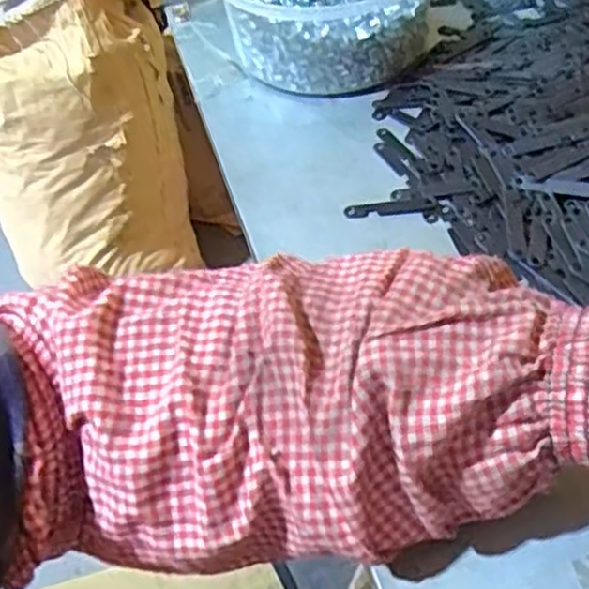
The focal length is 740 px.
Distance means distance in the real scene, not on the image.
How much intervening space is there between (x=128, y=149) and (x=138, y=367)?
104.5cm

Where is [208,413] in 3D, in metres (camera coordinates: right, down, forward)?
(-0.030, 0.042, 0.277)

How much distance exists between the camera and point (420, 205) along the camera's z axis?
1.353 feet

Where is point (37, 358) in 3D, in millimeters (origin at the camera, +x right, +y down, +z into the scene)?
(-96, 24, 298)

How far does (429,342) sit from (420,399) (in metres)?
0.019

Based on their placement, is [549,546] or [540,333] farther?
[549,546]

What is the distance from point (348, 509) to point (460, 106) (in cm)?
28.6

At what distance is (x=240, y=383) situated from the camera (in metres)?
0.279

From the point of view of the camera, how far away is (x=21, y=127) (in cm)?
115.5

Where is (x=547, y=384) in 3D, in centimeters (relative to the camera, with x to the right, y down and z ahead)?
(8.5, 3.0, 24.6)

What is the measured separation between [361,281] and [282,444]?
7.0cm

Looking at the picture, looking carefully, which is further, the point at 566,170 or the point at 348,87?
the point at 348,87

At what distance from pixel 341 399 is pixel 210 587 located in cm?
33.9

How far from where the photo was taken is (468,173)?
0.415 meters

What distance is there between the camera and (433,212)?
40.9 centimetres

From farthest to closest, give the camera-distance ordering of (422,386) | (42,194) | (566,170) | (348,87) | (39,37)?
1. (42,194)
2. (39,37)
3. (348,87)
4. (566,170)
5. (422,386)

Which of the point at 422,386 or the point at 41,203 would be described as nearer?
the point at 422,386

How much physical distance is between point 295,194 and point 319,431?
8.14 inches

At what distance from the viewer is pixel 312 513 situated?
0.878 feet

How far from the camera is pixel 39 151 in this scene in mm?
1177

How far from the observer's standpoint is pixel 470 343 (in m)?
0.252

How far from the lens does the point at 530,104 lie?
437 mm

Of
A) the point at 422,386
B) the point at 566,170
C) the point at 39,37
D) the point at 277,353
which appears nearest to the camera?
the point at 422,386
